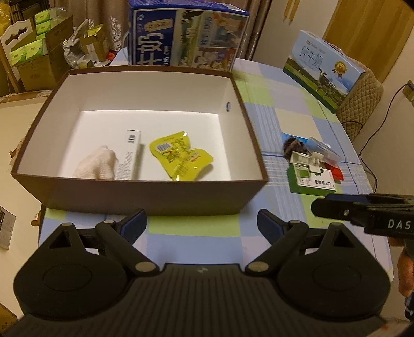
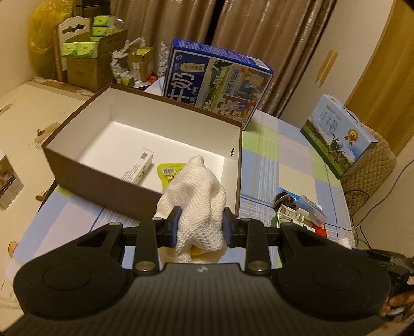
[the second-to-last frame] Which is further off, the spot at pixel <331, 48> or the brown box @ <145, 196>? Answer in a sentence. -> That's the spot at pixel <331, 48>.
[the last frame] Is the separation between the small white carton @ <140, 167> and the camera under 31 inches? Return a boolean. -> true
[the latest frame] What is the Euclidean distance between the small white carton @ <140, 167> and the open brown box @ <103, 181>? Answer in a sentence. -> It comes to 4.4 inches.
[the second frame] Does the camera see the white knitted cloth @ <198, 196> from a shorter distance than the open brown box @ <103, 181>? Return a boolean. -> true
